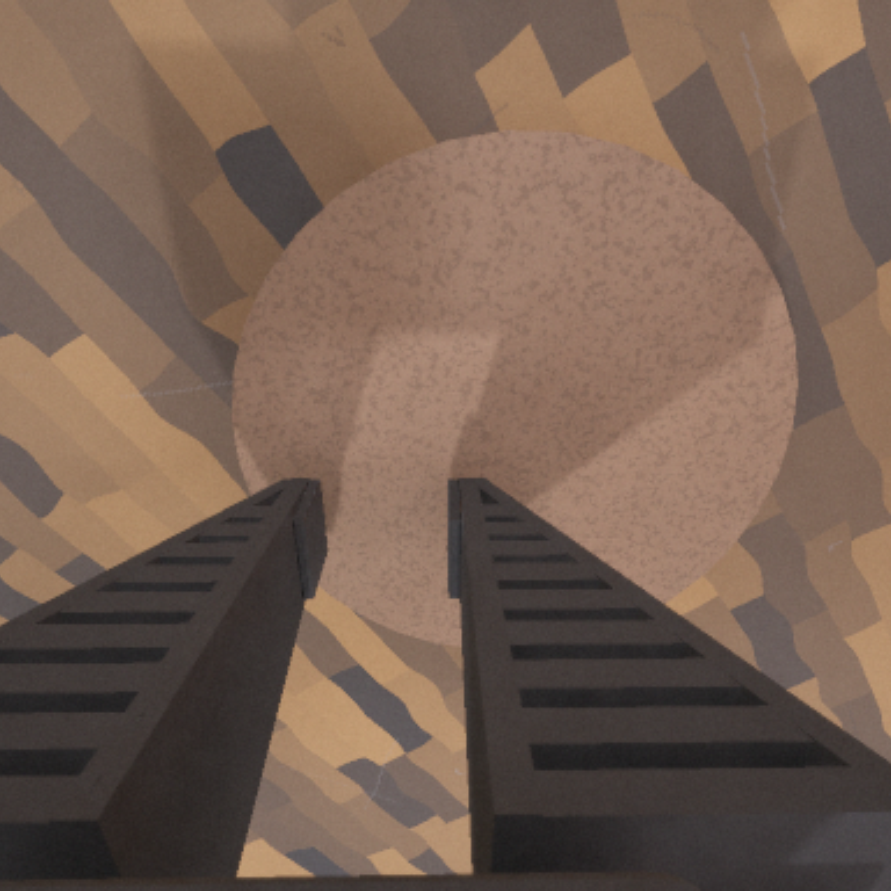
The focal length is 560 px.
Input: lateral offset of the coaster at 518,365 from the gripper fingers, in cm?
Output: About 2.4 cm to the right, I think.
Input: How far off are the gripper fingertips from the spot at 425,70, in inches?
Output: roughly 2.9 in
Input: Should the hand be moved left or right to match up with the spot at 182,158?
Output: Confirmed: left.
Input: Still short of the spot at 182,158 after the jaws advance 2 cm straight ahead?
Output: no
